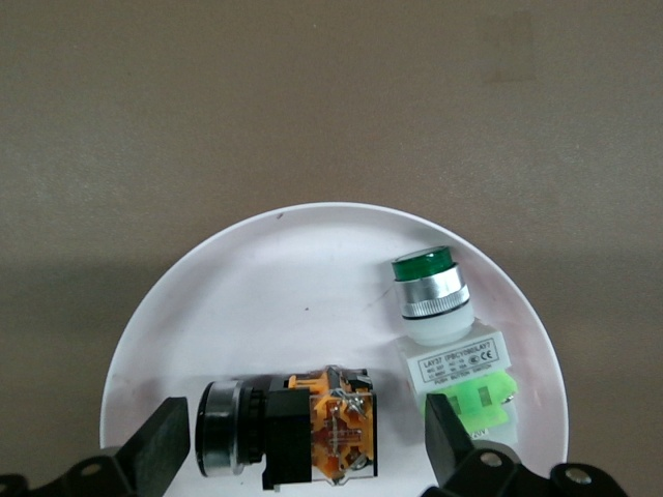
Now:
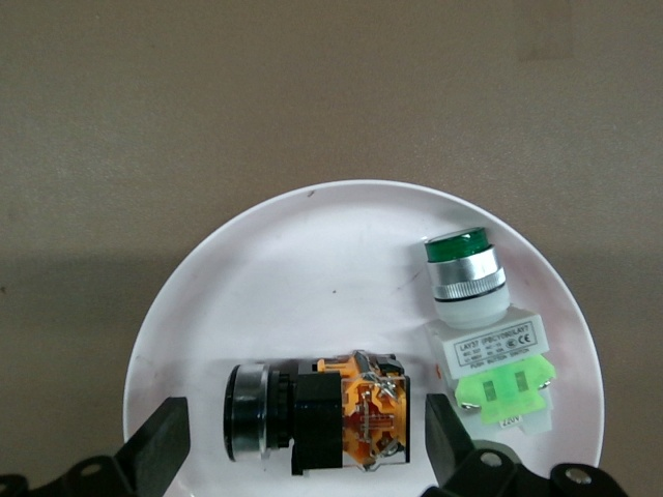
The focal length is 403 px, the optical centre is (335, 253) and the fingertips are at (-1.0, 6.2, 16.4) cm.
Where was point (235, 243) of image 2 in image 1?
[209, 263]
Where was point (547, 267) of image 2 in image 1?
[510, 284]
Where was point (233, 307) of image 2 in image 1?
[208, 324]
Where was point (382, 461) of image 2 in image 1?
[351, 475]
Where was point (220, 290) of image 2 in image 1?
[195, 308]
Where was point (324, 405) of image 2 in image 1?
[293, 421]
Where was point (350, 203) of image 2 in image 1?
[321, 224]
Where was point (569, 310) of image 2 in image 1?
[532, 325]
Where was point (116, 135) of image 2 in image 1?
[94, 159]
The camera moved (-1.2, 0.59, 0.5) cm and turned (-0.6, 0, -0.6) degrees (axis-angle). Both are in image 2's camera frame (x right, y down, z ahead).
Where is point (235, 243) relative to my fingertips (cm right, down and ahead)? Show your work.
In image 1: (209, 263)
Lens distortion: small
Corrected for the turn = (209, 263) rotated by (0.6, 0, 0.6) degrees = (209, 257)
Disparity in x = 209 - 235 = -26 px
Pixels from centre = 209 - 335 = -126 px
Depth = (focal length * move right - pixels from centre * move ahead) / disparity = (403 * (-1.2) - (-126) * 0.5) / (-26) = (-483.6 - (-63)) / (-26) = -420.6 / (-26) = 16.2 cm
Right of the camera = (x - centre x) * depth / focal length = (235 - 335) * 16.2 / 403 = -4.0 cm
Down from the camera = (y - centre y) * depth / focal length = (243 - 253) * 16.2 / 403 = -0.4 cm
Offset = (right, down, depth) - fingertips = (-4.0, -0.4, 16.2) - (-1.0, 6.2, 16.4) = (-3.0, -6.6, -0.2) cm
Would the fingertips close on that exact spot? no
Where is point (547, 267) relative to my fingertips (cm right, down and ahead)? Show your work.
In image 1: (510, 284)
Lens distortion: small
Corrected for the turn = (510, 284) rotated by (0.6, 0, 0.6) degrees = (510, 282)
Disparity in x = 510 - 547 = -37 px
Pixels from centre = 510 - 335 = 175 px
Depth = (focal length * move right - pixels from centre * move ahead) / disparity = (403 * (-1.2) - 175 * 0.5) / (-37) = (-483.6 - 87.5) / (-37) = -571.1 / (-37) = 15.4 cm
Right of the camera = (x - centre x) * depth / focal length = (547 - 335) * 15.4 / 403 = 8.1 cm
Down from the camera = (y - centre y) * depth / focal length = (267 - 253) * 15.4 / 403 = 0.5 cm
Offset = (right, down, depth) - fingertips = (8.1, 0.5, 15.4) - (-1.0, 6.2, 16.4) = (9.1, -5.7, -1.0) cm
Would the fingertips close on that exact spot? no
